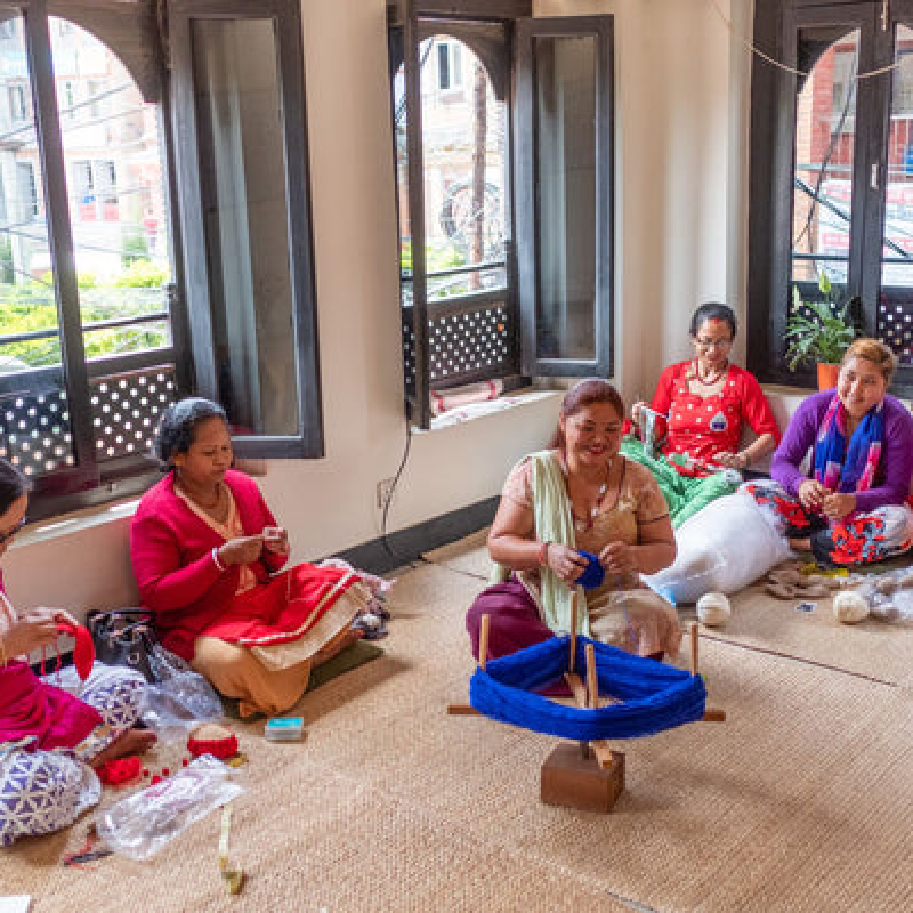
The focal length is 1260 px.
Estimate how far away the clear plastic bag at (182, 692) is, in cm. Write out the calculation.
Edges: (160, 642), (161, 730)
Physical size ≈ 25.4 cm
Size in pixels = sqrt((161 - 160)^2 + (730 - 642)^2) = 88 px
Depth = focal length * physical size / size in pixels = 1260 * 25.4 / 88 = 363.7 cm
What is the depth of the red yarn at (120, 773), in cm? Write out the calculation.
Edges: (98, 777), (143, 766)
Physical size ≈ 12.0 cm
Size in pixels = sqrt((143 - 98)^2 + (777 - 766)^2) = 46 px
Depth = focal length * physical size / size in pixels = 1260 * 12.0 / 46 = 328.7 cm
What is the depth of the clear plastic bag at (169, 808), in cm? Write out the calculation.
Edges: (105, 847), (228, 764)
Physical size ≈ 36.4 cm
Size in pixels = sqrt((228 - 105)^2 + (847 - 764)^2) = 148 px
Depth = focal length * physical size / size in pixels = 1260 * 36.4 / 148 = 309.9 cm
